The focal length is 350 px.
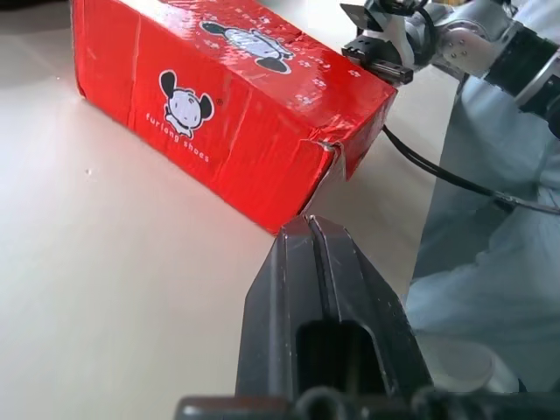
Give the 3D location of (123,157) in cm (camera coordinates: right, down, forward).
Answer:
(-10.2, -3.5, 22.5)

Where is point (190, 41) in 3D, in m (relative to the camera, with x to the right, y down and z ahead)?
(-0.051, -0.098, 0.196)

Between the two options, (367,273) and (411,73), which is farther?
(411,73)

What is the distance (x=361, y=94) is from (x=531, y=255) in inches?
19.57

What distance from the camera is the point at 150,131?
23.7cm

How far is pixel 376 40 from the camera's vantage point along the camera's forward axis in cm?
31.9

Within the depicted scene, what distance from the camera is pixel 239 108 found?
0.197 meters

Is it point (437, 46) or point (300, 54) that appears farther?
point (437, 46)

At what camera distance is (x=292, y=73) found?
0.219m

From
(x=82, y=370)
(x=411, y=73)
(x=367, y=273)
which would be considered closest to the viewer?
(x=367, y=273)

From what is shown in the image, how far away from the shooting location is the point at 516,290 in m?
0.568

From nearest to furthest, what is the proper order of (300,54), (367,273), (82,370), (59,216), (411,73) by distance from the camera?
1. (367,273)
2. (82,370)
3. (59,216)
4. (300,54)
5. (411,73)

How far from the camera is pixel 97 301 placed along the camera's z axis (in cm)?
16.2

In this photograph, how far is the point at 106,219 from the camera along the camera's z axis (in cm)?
19.1

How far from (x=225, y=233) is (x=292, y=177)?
5.6 cm

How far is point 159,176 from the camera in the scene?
228mm

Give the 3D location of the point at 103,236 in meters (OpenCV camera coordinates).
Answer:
(-0.094, 0.013, 0.184)

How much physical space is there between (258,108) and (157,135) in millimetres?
84

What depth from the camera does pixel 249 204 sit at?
22.9 centimetres

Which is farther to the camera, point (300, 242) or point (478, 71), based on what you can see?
point (478, 71)

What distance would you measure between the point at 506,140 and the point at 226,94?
60.8 cm

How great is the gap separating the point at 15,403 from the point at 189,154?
6.13 inches

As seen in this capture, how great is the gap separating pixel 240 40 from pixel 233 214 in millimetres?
114
